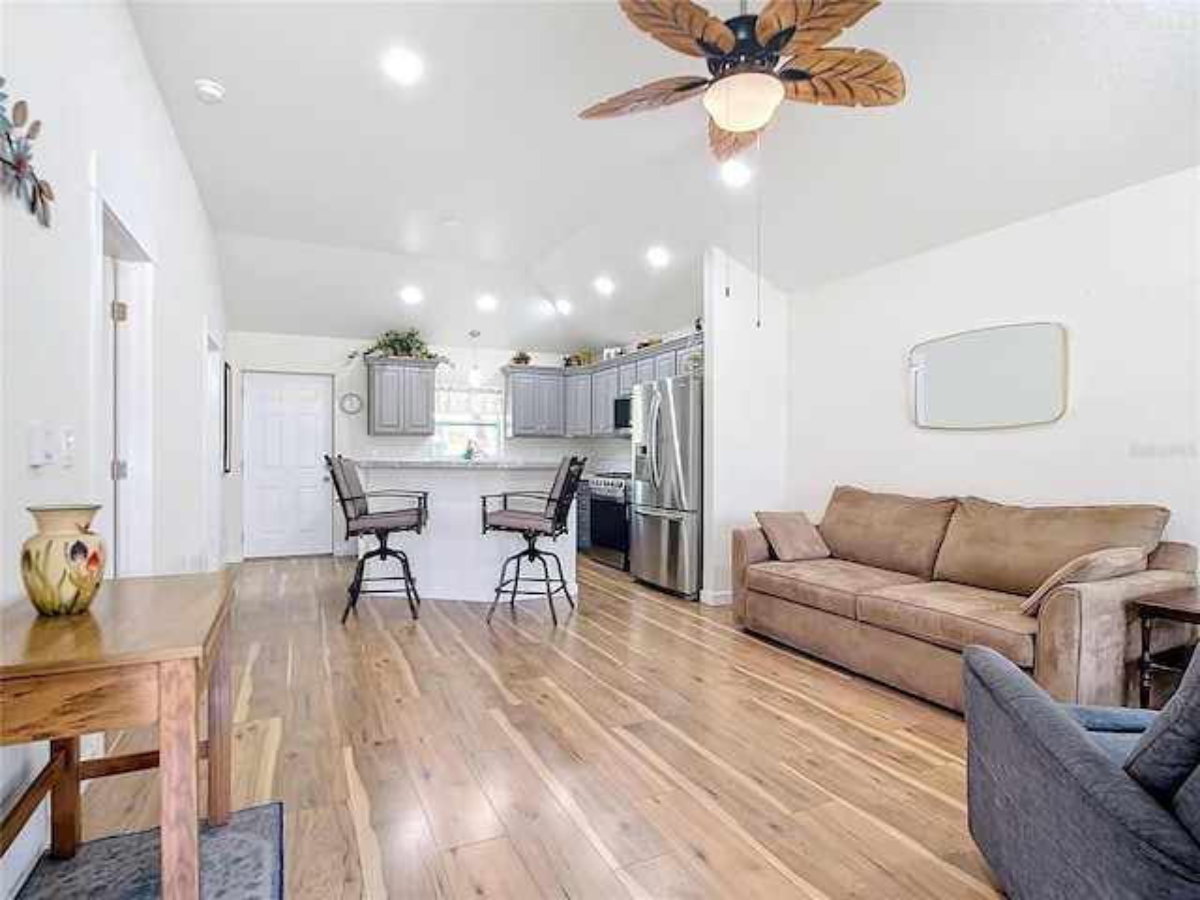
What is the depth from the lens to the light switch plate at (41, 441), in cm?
172.0
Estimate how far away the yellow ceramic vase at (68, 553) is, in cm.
140.9
